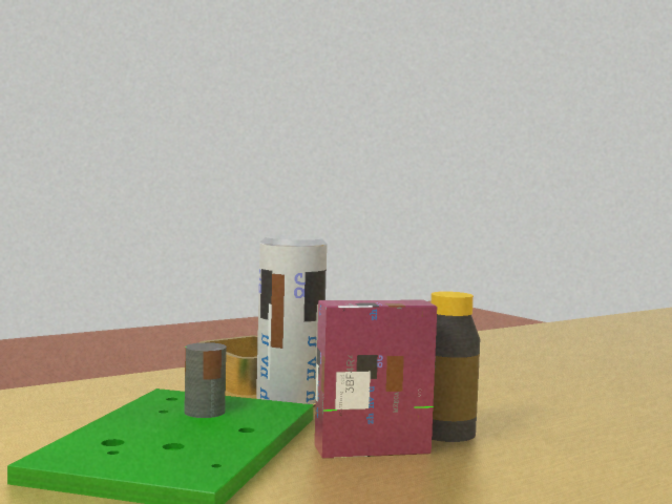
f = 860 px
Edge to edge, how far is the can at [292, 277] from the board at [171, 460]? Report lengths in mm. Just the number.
11

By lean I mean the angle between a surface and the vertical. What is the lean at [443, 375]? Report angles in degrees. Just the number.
0

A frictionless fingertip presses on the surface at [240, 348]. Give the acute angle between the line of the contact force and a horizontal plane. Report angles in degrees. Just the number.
0

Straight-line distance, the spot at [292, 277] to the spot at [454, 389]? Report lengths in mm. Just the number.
150

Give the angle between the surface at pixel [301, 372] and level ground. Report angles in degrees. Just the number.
90

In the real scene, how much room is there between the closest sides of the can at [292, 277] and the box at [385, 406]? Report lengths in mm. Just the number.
83

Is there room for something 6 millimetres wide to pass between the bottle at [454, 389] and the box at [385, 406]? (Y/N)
Y

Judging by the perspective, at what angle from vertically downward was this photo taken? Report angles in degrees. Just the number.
85

